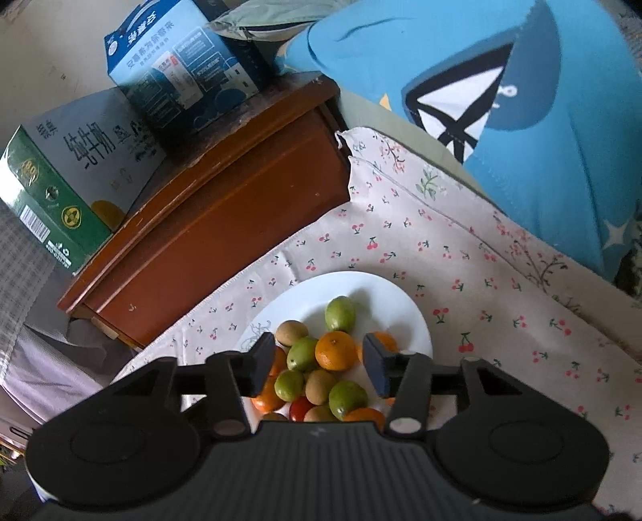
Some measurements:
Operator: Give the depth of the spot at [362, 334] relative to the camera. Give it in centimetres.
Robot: 25.9 cm
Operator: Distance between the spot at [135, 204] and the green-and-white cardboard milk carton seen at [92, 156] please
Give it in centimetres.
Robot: 10.0 cm
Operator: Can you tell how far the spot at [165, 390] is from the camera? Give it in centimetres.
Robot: 6.7 cm
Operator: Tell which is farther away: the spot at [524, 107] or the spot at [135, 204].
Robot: the spot at [135, 204]
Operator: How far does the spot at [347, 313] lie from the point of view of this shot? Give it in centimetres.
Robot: 25.9 cm
